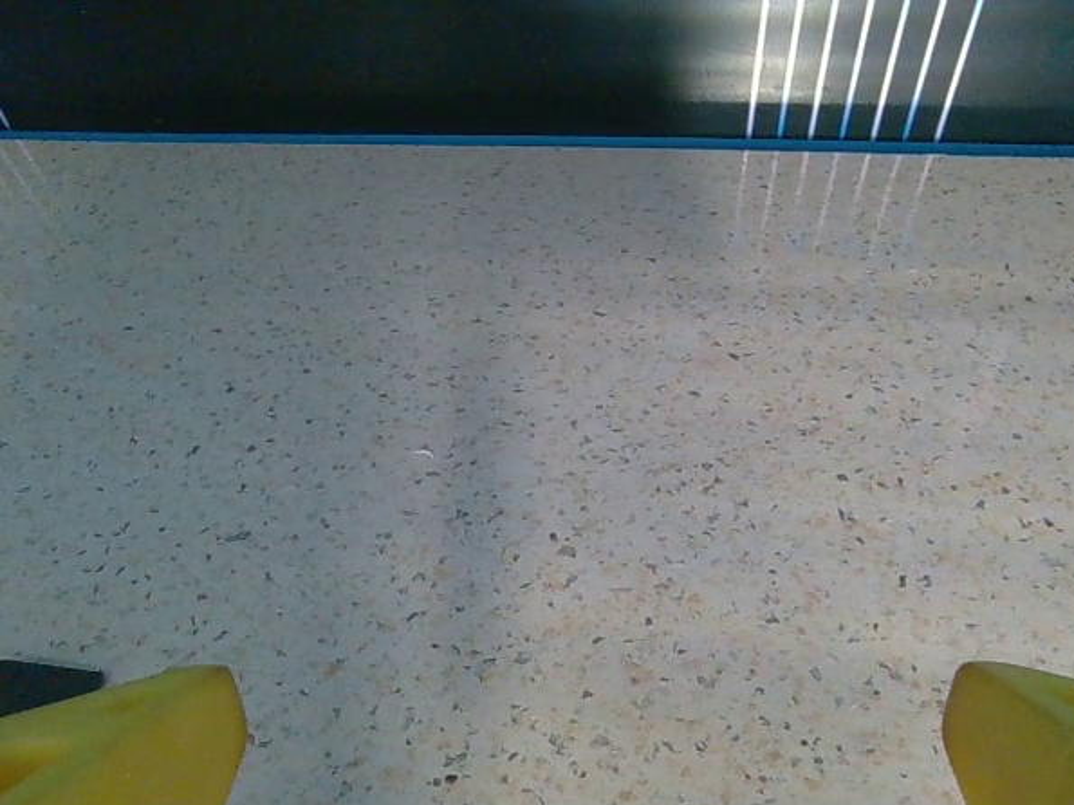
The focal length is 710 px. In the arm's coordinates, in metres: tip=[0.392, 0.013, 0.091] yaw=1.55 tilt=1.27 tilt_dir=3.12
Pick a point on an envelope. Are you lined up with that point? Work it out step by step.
Envelope: pixel (35, 683)
Where the gripper would land if it went straight down: below the image
Offset right in the image ≈ -0.144 m
Offset up in the image ≈ 0.045 m
Image right, in the arm's axes = (cos(yaw), sin(yaw)) = (cos(1.55), sin(1.55)) = (0.021, 1.000)
Image up, in the arm's axes = (-sin(yaw), cos(yaw)) = (-1.000, 0.021)
Move = offset right × image right + offset up × image up = -0.144 × (0.021, 1.000) + 0.045 × (-1.000, 0.021) = (-0.048, -0.143) m
New position = tip + move = (0.392, 0.013) + (-0.048, -0.143) = (0.344, -0.130) m
Length of the move = √((-0.048)² + (-0.143)²) = 0.151 m
Lined up (within 0.02 m)? 0.151 ≥ 0.02, so no
